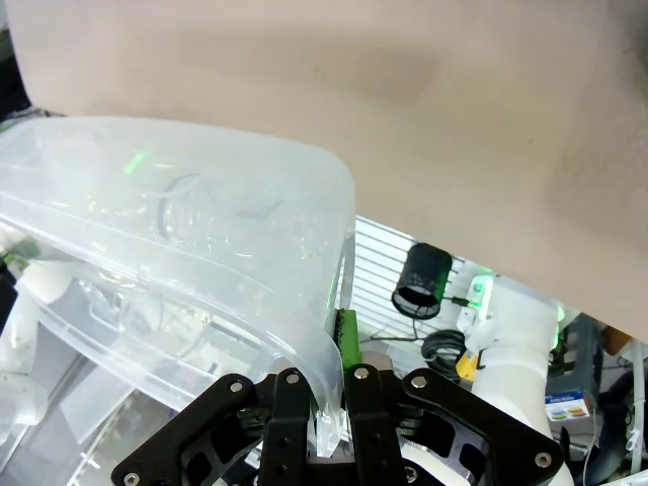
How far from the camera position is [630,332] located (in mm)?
346

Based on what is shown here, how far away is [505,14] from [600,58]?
0.267ft

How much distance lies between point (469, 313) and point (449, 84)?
45.5 cm

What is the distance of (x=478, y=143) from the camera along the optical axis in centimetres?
29.3

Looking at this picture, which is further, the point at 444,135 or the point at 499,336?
the point at 499,336

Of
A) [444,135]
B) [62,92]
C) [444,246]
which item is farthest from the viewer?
[62,92]

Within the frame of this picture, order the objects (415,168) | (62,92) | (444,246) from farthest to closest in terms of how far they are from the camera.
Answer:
(62,92)
(444,246)
(415,168)

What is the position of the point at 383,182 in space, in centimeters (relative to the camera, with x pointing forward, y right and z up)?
(36.7, 6.0, 6.9)

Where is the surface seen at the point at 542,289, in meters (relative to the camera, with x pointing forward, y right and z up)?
(0.371, 0.251, -0.045)

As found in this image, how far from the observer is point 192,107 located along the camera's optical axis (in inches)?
15.57

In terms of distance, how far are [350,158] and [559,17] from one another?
23.9cm

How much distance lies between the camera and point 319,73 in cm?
30.8

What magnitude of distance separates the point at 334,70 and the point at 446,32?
4.13 inches

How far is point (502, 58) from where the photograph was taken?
9.14 inches

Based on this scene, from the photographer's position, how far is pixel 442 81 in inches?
10.57

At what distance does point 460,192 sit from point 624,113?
177mm

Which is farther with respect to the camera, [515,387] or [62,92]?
[62,92]

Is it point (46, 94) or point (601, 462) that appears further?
point (601, 462)

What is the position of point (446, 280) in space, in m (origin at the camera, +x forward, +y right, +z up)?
(0.572, 0.197, -0.049)

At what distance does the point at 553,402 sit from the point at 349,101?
1.53 m

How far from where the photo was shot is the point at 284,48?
30.1cm

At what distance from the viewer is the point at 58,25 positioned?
36.6 cm

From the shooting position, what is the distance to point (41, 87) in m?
0.48
